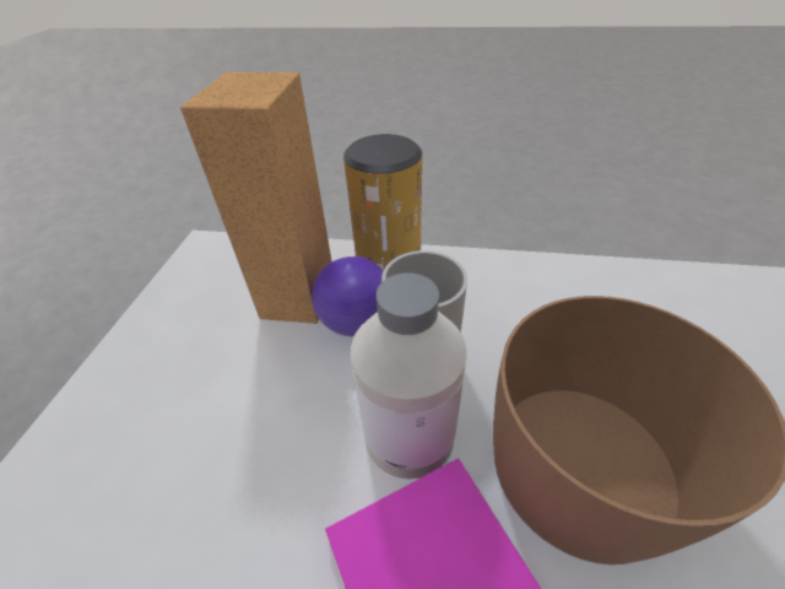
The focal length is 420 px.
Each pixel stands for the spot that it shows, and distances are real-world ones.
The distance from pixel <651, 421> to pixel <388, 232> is 242 millimeters.
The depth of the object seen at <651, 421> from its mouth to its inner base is 90 millimeters.
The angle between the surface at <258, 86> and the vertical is 90°.
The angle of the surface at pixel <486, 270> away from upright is 90°.
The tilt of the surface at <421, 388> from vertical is 35°.
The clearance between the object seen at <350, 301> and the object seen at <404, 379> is 49 millimeters.
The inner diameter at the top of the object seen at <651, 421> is 126 millimeters.
